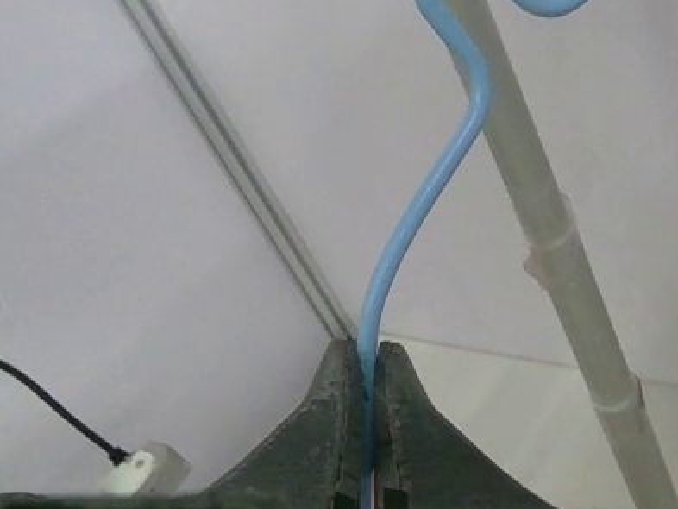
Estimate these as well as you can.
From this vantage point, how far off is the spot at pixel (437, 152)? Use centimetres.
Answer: It's 69.9cm away.
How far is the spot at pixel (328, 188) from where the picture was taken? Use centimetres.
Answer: It's about 87.0cm away.
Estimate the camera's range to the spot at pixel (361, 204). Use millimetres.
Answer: The depth is 840mm.
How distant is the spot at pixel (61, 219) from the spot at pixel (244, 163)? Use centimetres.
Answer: Roughly 23.0cm in a straight line.
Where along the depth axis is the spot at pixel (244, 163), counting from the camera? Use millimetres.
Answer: 945mm, roughly.
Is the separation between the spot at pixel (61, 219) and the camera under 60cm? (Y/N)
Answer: N
